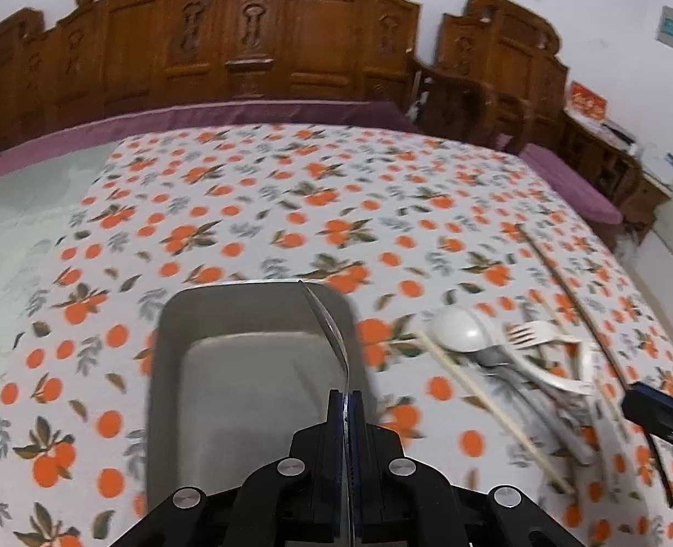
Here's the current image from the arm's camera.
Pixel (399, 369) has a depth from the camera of 24 cm.
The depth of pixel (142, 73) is 90 cm.
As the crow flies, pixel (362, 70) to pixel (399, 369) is 117 cm.
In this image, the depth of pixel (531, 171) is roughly 65 cm.
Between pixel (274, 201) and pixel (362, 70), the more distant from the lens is pixel (362, 70).
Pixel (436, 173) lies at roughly 51 cm from the camera.
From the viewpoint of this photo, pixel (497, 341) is 25 cm away.
